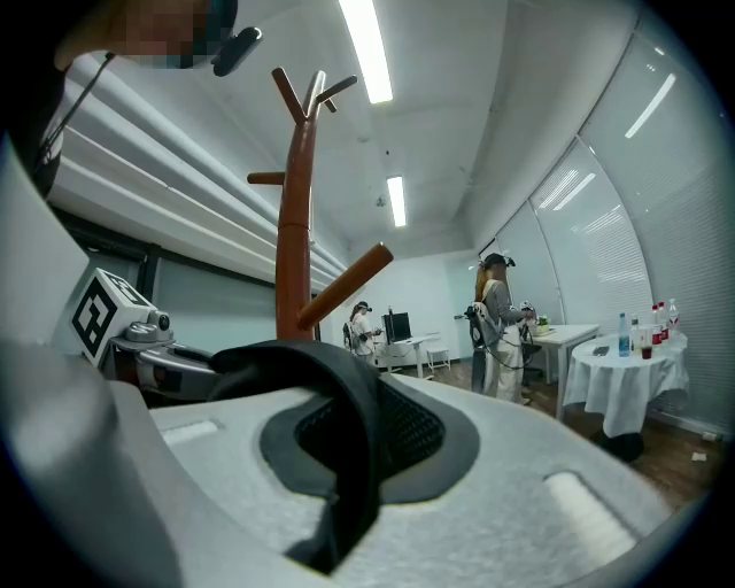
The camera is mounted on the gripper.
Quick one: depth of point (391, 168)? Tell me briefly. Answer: Looking through the camera, point (391, 168) is about 8.1 ft away.
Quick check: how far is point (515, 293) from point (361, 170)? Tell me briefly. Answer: The straight-line distance between point (515, 293) and point (361, 170) is 10.8 ft.
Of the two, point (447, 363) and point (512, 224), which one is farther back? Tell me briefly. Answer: Depth comparison of point (447, 363) and point (512, 224): the farther is point (447, 363).
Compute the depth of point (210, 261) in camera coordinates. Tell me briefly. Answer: The distance from the camera to point (210, 261) is 4.2 ft.
